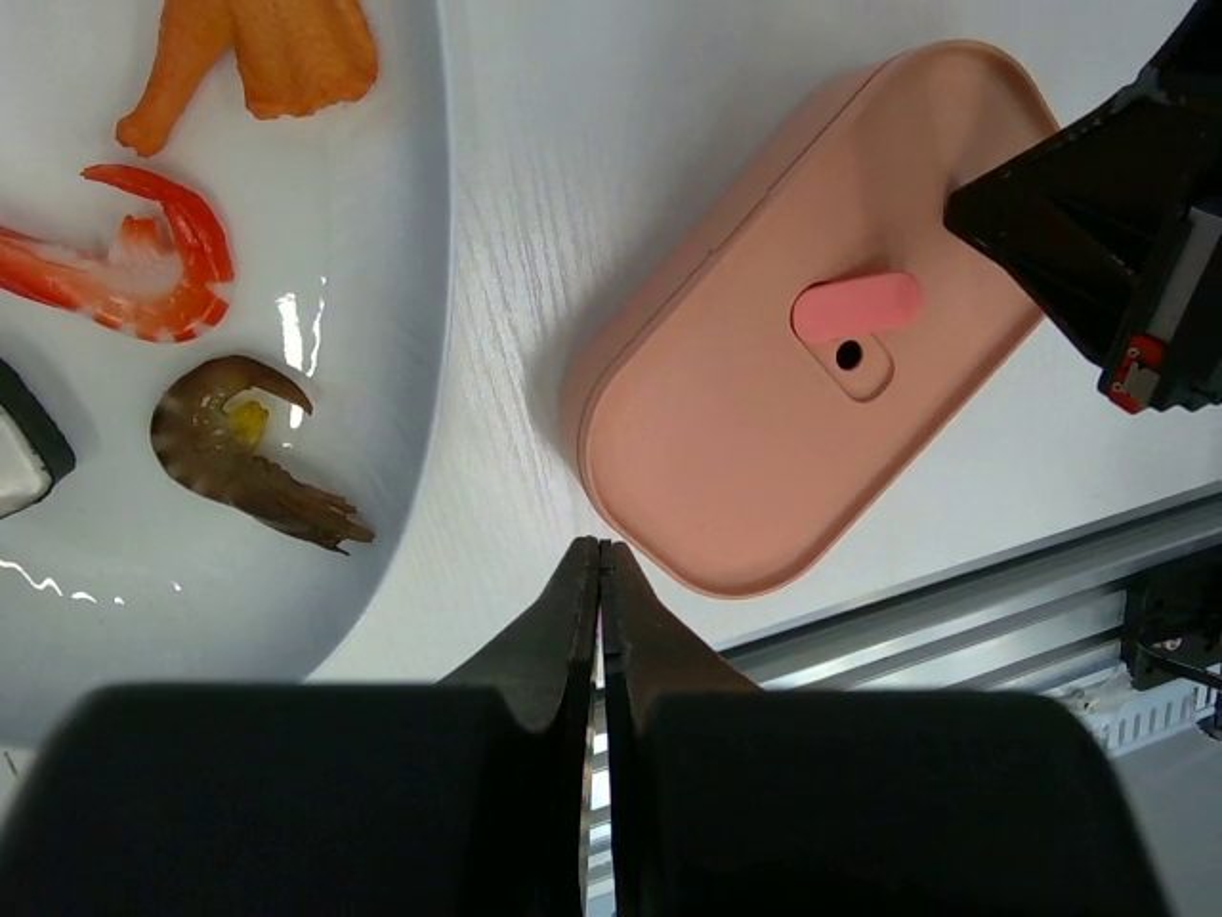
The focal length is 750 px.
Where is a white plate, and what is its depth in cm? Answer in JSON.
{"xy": [134, 577], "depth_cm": 23.3}
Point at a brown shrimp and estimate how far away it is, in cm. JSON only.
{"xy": [205, 457], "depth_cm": 22.6}
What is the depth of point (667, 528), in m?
0.245
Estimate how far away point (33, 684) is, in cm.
22.2
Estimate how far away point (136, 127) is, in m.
0.198
